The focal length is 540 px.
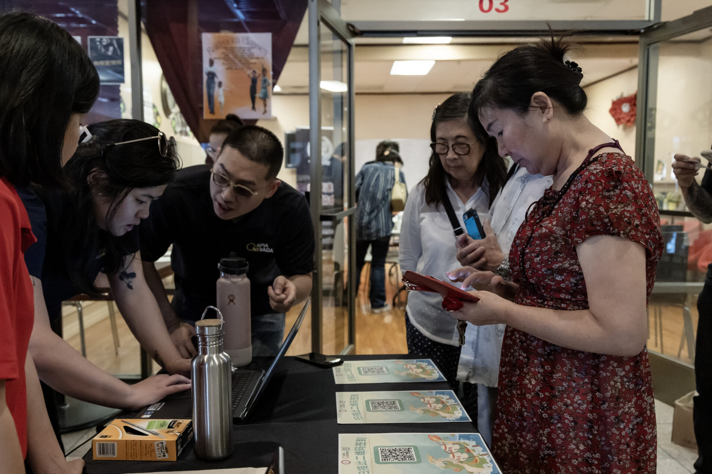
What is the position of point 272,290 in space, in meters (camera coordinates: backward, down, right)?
(-1.69, 0.17, -0.26)

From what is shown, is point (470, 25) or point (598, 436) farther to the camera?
point (470, 25)

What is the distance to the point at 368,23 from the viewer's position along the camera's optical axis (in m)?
2.94

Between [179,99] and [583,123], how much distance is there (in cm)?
239

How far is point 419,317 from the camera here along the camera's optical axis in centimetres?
190

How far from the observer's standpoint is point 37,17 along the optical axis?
25.5 inches

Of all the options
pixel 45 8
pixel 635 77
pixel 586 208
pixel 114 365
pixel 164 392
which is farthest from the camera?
pixel 635 77

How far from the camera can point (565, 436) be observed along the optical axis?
108cm

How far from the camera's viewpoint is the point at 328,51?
2.75m

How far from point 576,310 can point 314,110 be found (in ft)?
6.05

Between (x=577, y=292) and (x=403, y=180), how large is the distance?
17.6 feet

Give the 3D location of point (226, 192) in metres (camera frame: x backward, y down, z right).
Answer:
(-1.76, -0.15, -0.42)

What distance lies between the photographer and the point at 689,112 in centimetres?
314

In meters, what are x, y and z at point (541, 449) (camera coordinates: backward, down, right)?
(-1.11, 0.43, 0.38)

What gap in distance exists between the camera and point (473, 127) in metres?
1.32

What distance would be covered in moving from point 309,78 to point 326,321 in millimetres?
1250

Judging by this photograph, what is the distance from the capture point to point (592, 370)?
3.50 ft

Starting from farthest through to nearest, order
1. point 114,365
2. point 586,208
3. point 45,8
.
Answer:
1. point 114,365
2. point 45,8
3. point 586,208

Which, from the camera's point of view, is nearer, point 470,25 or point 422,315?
point 422,315

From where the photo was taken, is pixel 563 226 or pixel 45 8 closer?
pixel 563 226

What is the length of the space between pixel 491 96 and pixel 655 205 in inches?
15.2

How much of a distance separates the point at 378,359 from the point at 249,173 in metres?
0.72

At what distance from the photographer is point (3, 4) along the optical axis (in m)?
2.91
